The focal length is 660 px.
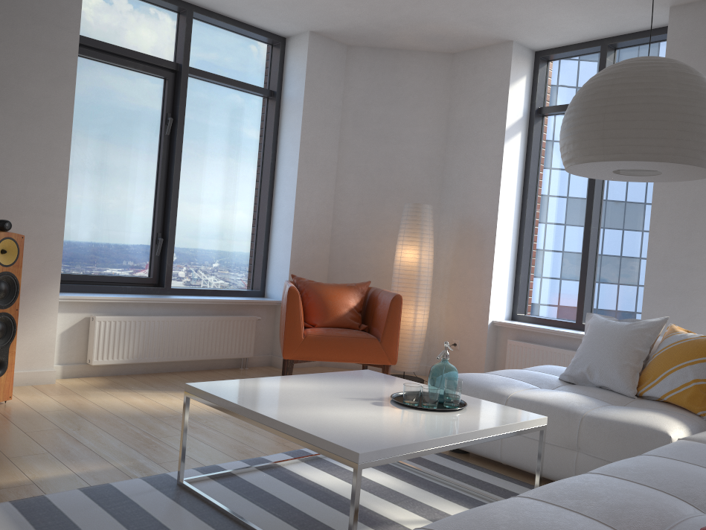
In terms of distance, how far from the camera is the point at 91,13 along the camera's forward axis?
502 centimetres

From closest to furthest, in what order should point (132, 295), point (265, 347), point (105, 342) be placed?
point (105, 342) < point (132, 295) < point (265, 347)

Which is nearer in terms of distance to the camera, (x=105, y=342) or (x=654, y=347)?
(x=654, y=347)

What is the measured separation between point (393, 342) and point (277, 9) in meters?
2.85

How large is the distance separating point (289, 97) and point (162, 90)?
1.14 metres

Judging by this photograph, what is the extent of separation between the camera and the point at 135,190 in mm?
5342

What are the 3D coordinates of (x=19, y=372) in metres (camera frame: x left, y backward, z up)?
(2.21, -4.39, -0.71)

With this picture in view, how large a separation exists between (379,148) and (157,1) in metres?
2.24

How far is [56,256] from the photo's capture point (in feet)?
14.8

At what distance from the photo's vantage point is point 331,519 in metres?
2.58

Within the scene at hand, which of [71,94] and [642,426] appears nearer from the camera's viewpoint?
[642,426]

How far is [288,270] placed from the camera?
19.3 feet

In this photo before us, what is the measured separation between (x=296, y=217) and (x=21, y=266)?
2.48 meters

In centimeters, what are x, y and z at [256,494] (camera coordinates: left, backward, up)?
(41, -277, -97)

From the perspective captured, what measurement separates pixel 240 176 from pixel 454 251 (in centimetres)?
206

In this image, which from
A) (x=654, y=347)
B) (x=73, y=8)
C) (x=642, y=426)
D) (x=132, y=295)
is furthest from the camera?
(x=132, y=295)

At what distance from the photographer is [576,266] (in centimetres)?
559

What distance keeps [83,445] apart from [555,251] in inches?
161

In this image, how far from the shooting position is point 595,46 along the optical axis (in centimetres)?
544

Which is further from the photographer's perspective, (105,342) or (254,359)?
(254,359)

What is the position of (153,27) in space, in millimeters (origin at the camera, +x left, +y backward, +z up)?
(1612, -5357, 1917)

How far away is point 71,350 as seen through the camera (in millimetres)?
4773

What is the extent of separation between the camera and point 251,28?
5834mm
